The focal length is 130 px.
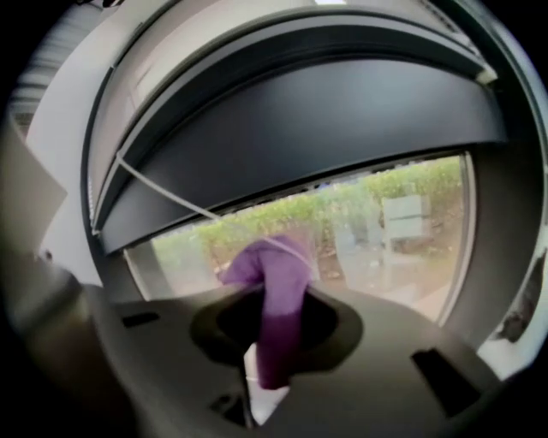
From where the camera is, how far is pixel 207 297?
0.207 ft

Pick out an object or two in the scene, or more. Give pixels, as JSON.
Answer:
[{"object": "soft purple cloth", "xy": [282, 275]}]

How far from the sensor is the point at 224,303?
2.41 inches

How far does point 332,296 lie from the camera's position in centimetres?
6.8

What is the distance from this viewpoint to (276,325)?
0.077 m

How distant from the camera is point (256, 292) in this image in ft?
0.274

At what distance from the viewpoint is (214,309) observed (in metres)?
0.054

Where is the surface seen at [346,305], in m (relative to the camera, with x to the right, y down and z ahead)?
(0.037, 0.047, 0.055)

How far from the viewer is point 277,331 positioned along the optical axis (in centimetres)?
7.4

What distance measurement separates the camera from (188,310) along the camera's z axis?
4.7cm
